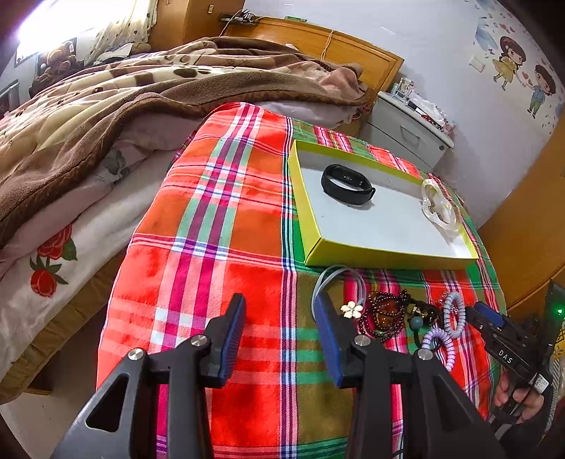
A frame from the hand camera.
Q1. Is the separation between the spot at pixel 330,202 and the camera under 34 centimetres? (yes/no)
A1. yes

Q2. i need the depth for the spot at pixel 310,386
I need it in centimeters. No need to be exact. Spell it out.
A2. twelve centimetres

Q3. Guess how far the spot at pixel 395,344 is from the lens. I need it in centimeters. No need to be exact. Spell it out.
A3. fifteen centimetres

